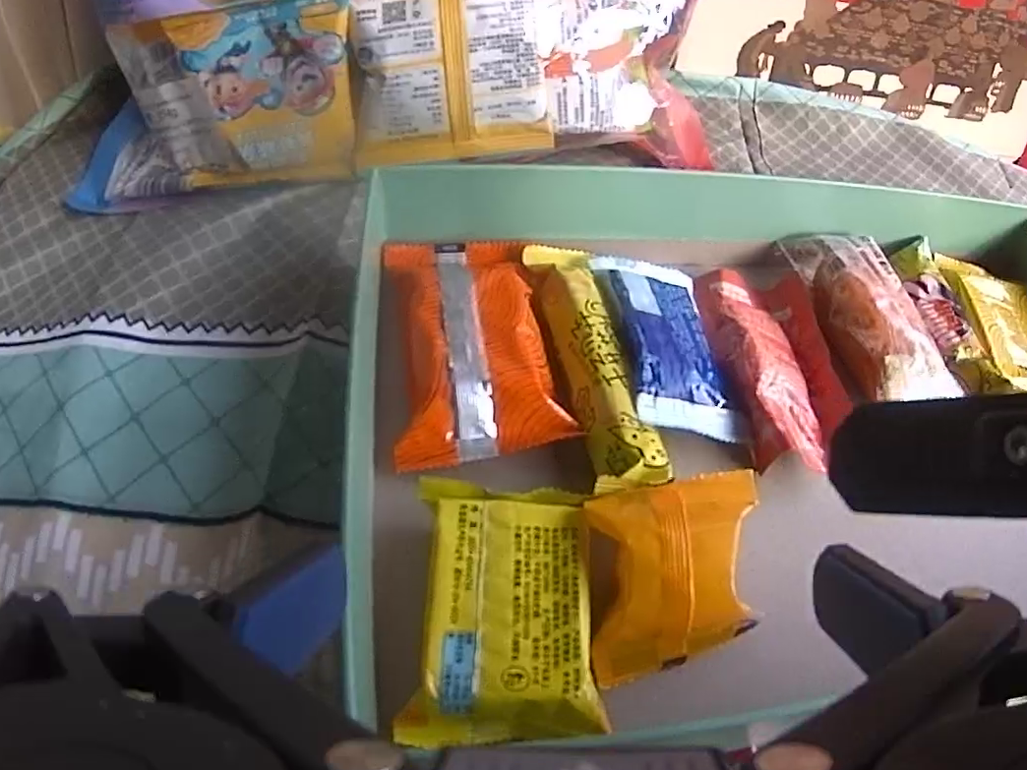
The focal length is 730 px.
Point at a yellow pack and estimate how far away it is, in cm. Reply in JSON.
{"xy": [676, 608], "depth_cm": 21.6}
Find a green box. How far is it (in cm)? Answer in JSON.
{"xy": [413, 204], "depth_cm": 31.9}
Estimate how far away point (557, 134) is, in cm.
39.0
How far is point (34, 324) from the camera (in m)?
0.292
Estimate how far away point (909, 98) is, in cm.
51.3
